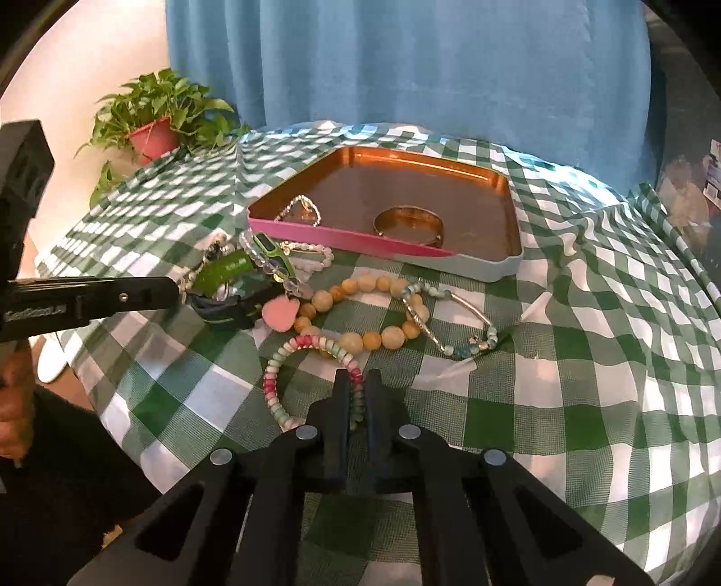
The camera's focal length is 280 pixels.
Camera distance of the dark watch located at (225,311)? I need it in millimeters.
About 144 mm

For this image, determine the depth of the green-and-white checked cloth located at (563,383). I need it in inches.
About 4.7 in

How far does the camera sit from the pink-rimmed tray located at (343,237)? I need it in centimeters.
About 20.4 cm

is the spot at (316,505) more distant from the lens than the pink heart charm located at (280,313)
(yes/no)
No

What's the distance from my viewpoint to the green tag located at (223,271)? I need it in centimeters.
About 15.0 cm

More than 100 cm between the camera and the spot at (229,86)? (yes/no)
No

